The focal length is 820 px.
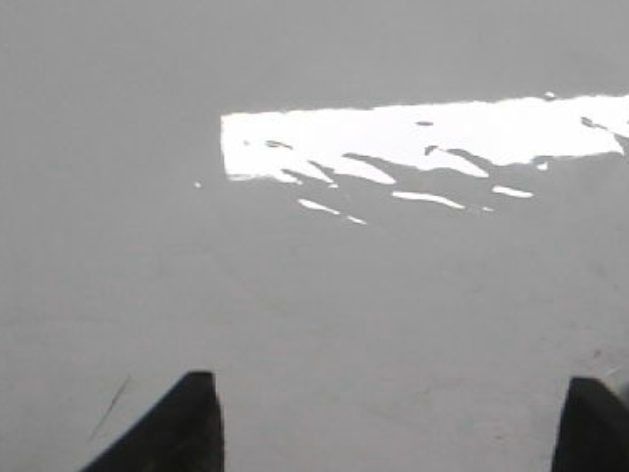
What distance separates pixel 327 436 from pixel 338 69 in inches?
4.27

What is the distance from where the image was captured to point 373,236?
23.9 cm

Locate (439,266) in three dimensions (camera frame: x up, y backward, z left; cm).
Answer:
(-0.9, -23.8, -3.6)

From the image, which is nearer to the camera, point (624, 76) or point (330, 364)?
point (330, 364)

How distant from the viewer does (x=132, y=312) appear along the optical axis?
22.7cm

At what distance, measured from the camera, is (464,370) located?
230 millimetres

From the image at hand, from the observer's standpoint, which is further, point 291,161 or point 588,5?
point 588,5

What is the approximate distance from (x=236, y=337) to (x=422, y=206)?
6.6 cm

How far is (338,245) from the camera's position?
0.237m

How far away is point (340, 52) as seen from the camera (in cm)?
25.4

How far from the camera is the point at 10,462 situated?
0.214m

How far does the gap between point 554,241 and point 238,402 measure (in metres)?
0.103

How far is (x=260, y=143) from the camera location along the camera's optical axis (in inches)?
9.58

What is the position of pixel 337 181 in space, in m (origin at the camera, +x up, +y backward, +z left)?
(0.016, -0.243, -0.007)

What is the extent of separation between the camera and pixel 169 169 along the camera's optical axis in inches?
9.38

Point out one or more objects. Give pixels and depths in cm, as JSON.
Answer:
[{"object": "short thin dark stroke", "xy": [112, 404], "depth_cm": 22.0}]

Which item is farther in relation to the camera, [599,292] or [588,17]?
[588,17]
